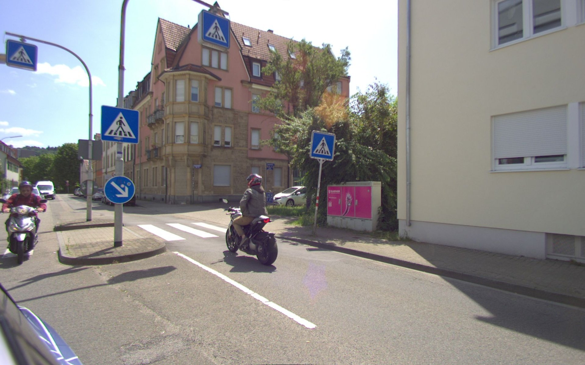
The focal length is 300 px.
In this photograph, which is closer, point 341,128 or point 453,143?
point 453,143

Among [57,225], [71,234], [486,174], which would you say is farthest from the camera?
[57,225]

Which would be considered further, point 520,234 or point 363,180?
point 363,180

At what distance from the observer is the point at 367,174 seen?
982 centimetres

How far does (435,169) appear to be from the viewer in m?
7.97

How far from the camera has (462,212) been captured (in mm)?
7415

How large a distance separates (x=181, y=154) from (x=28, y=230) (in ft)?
62.9

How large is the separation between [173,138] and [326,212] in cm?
1807

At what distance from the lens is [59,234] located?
24.4ft

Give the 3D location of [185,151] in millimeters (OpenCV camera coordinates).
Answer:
(-8346, -2385, 24753)

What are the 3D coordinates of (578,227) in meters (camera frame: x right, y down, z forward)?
(5.73, 0.88, 5.99)

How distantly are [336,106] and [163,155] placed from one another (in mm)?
19096

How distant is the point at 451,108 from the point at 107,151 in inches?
2251

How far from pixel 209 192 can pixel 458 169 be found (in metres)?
21.6

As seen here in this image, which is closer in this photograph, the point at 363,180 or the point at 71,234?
the point at 71,234

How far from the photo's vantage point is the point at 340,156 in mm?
10467

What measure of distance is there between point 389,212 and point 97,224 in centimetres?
926

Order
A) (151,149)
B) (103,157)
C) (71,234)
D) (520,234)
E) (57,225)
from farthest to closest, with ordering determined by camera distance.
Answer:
(103,157) → (151,149) → (57,225) → (71,234) → (520,234)

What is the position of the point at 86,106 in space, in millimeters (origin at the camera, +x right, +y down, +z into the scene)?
(-7556, -2740, 11391)

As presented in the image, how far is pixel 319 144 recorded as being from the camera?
9253 mm

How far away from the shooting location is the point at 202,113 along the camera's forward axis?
25.5m

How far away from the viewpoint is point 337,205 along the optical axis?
10792 mm

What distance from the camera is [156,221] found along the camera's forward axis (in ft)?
33.9
